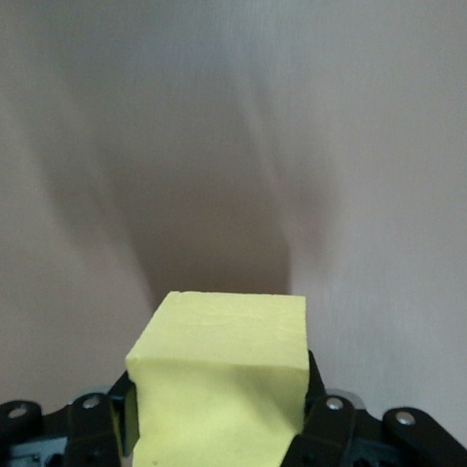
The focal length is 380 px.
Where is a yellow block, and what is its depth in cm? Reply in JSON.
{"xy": [218, 367], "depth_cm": 11.9}
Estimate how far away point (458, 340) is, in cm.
19.7
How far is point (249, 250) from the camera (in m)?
0.20
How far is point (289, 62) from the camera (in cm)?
17.2
